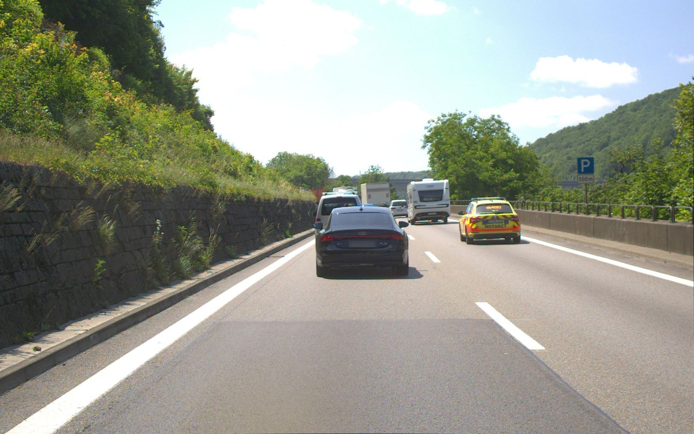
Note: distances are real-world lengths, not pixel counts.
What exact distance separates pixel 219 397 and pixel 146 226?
1108cm

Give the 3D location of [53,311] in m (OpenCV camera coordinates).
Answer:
(-3.11, 1.05, 13.25)

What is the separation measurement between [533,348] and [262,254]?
68.4 ft

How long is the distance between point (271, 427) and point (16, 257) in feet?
17.2

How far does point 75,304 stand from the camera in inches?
563

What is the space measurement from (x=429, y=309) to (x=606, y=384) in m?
7.47

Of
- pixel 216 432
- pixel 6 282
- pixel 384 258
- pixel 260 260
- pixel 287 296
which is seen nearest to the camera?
pixel 216 432

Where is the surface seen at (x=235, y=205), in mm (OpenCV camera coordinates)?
(-2967, -198, 33679)

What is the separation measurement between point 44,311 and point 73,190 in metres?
3.42

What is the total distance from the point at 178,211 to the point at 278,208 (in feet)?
74.1

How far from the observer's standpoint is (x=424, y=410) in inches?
359

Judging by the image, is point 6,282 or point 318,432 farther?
point 6,282

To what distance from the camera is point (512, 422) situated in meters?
8.65

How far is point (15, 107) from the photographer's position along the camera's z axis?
20833mm

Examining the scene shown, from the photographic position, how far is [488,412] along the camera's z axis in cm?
905

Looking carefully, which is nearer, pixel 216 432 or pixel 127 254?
pixel 216 432

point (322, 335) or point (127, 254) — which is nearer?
point (322, 335)

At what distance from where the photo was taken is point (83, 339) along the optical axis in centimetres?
1276

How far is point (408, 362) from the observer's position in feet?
38.6

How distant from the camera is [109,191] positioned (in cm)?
1819

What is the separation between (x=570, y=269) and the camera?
1059 inches

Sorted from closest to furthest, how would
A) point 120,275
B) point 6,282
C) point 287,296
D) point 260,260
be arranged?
1. point 6,282
2. point 120,275
3. point 287,296
4. point 260,260

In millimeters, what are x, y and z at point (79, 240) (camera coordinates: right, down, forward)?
(-3324, 347, 15539)
